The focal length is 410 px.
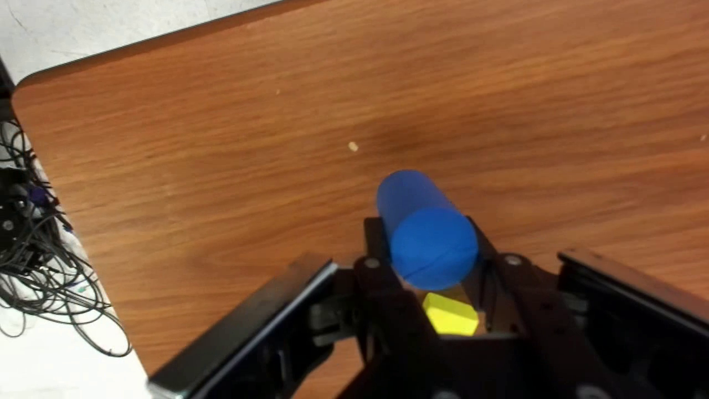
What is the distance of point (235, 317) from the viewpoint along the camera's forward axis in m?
0.099

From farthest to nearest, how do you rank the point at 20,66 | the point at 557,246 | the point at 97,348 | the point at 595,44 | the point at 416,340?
1. the point at 97,348
2. the point at 20,66
3. the point at 557,246
4. the point at 595,44
5. the point at 416,340

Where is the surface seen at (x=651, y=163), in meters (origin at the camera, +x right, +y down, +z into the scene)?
(0.166, -0.021, 0.227)

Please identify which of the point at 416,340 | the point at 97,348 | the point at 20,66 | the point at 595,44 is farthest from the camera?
the point at 97,348

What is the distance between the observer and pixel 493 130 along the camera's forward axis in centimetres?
22.6

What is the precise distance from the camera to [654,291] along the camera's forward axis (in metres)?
0.109

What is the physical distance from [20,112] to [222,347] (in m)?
0.228

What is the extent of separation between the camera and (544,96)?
0.217m

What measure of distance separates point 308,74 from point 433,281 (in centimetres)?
13.6

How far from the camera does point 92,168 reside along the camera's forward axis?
243 mm

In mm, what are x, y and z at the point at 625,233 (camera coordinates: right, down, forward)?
(162, 20, 243)

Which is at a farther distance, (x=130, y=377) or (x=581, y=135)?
(x=130, y=377)

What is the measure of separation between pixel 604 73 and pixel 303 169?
16.9 centimetres

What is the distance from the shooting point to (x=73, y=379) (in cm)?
131.8

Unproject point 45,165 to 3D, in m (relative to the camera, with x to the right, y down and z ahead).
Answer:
(-0.183, -0.021, 0.241)

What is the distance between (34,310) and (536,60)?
151.5cm

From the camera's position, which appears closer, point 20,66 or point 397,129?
point 397,129

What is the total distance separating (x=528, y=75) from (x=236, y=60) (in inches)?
6.10

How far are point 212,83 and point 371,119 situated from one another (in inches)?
3.52

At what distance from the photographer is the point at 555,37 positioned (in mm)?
206

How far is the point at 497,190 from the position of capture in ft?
0.782

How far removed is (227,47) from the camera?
0.216m

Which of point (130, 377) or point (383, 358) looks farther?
point (130, 377)
